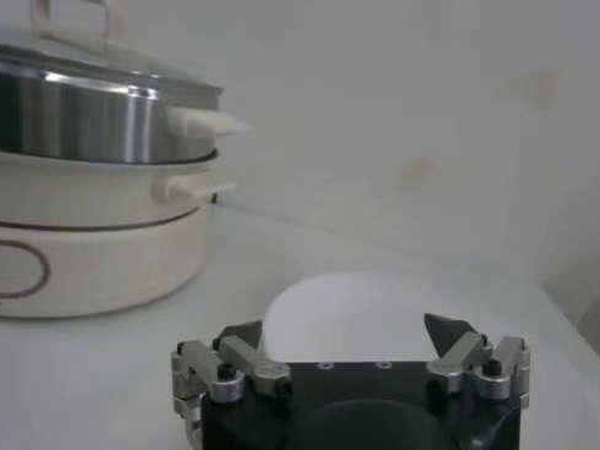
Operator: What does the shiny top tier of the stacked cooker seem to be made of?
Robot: Polished metal, likely stainless steel
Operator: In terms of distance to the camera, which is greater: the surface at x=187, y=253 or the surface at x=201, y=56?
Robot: the surface at x=201, y=56
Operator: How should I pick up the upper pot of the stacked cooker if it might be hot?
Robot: Hold it by the side handles
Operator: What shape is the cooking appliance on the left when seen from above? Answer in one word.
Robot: Round
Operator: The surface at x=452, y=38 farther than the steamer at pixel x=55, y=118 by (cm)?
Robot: 31.7 cm
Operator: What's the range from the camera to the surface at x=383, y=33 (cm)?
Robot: 66.0 cm
